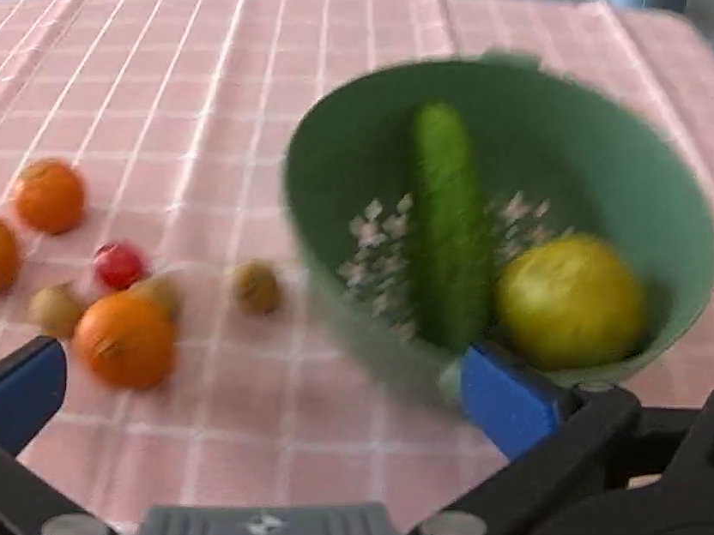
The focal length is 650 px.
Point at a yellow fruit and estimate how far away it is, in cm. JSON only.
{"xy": [569, 305], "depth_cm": 22.9}
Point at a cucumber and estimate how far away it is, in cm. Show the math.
Location: (450, 231)
Endpoints: (410, 228), (491, 228)
Span in pixels = 491 - 410 = 81 px
Real span ~ 3.7 cm
Distance from the camera = focal length * real span / span in pixels = 650 * 3.7 / 81 = 29.7 cm
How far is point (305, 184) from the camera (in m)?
0.282
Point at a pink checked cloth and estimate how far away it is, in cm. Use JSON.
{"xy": [173, 96], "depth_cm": 44.5}
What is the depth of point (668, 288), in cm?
23.5
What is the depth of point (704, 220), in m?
0.225
